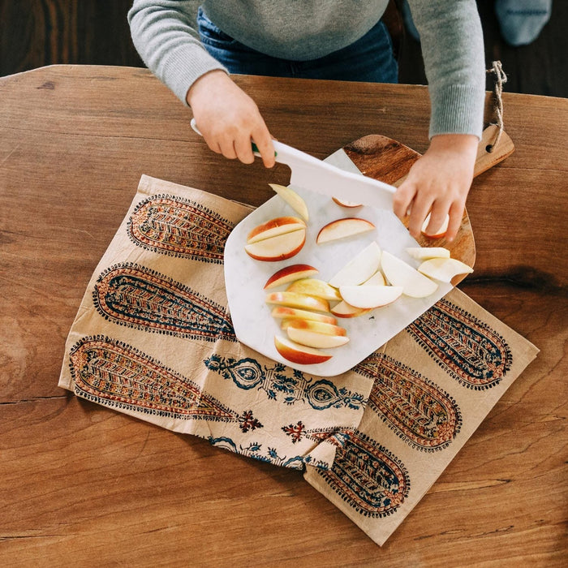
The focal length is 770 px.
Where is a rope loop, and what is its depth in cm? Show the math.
Pixel: (497, 101)
Edges: (492, 151), (499, 61)
Apparent size = √((499 − 492)² + (151 − 61)²) = 90 px
Physical size ≈ 10.6 cm
Distance = focal length × physical size / apparent size = 770 × 10.6 / 90 = 90.7 cm
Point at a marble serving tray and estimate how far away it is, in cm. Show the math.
Pixel: (327, 266)
Edges: (225, 279), (449, 284)
Apparent size = √((449 − 225)² + (284 − 279)²) = 224 px
Physical size ≈ 26.3 cm
Distance = focal length × physical size / apparent size = 770 × 26.3 / 224 = 90.4 cm
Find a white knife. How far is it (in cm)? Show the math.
Pixel: (329, 177)
Edges: (191, 123), (391, 201)
Apparent size = √((391 − 191)² + (201 − 123)²) = 215 px
Physical size ≈ 23.4 cm
Distance = focal length × physical size / apparent size = 770 × 23.4 / 215 = 83.8 cm
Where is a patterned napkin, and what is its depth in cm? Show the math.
Pixel: (267, 400)
Edges: (85, 293), (468, 436)
Apparent size = √((468 − 85)² + (436 − 293)²) = 409 px
Physical size ≈ 46.6 cm
Distance = focal length × physical size / apparent size = 770 × 46.6 / 409 = 87.7 cm
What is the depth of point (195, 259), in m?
0.911
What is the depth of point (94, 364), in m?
0.872
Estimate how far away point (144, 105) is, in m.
0.917
